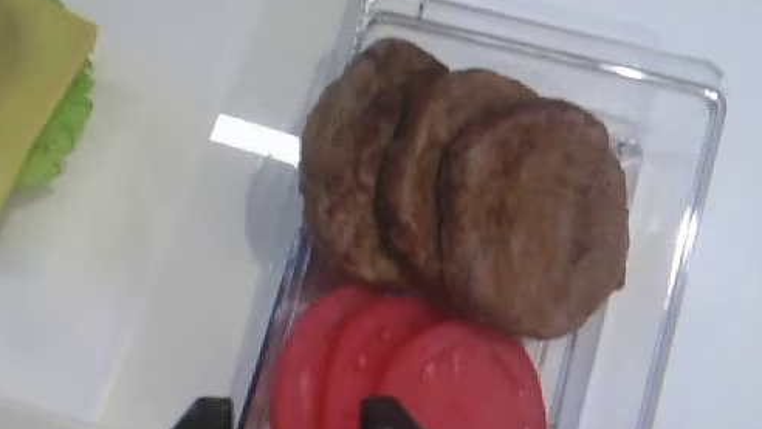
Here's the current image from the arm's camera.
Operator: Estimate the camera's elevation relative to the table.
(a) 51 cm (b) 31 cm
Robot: (b)
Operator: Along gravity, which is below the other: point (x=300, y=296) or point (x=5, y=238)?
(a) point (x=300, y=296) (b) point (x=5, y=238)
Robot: (b)
